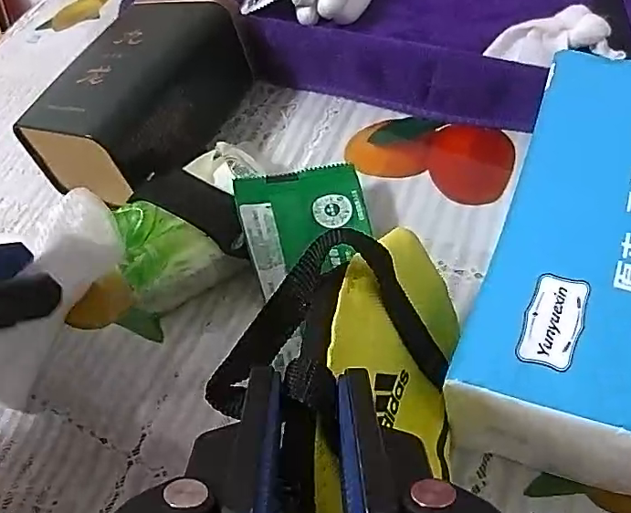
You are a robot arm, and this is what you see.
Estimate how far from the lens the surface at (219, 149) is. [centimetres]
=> 25.1 cm from the camera.
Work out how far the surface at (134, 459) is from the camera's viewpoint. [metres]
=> The depth is 0.204 m.
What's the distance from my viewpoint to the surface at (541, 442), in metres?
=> Maybe 0.147 m.
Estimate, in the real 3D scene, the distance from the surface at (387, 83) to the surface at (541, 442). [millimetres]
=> approx 196 mm
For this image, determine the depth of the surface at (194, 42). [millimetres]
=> Roughly 270 mm from the viewpoint.
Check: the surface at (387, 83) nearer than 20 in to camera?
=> Yep.
